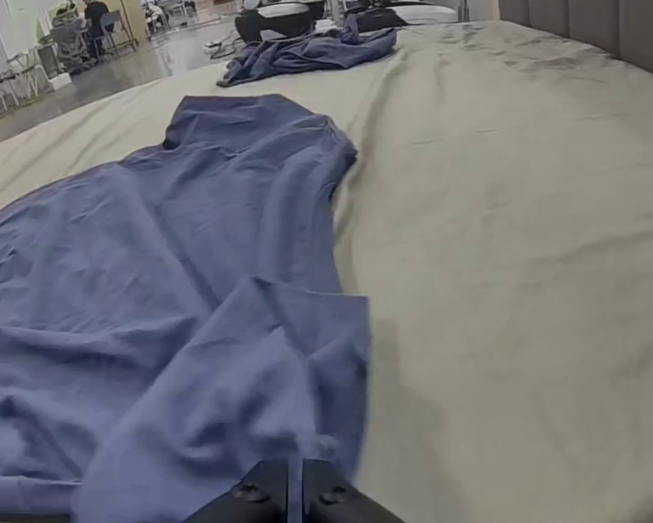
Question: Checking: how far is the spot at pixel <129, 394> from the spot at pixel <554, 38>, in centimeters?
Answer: About 105.2 centimeters.

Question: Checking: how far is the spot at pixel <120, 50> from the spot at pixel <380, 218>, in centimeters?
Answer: About 768.7 centimeters.

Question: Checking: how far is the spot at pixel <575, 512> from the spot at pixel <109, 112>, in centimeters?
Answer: About 98.0 centimeters.

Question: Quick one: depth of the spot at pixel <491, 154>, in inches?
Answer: About 15.3 inches.

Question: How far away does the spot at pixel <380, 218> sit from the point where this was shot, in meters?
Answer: About 0.322 meters.

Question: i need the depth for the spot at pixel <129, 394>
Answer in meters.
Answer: About 0.212 meters.

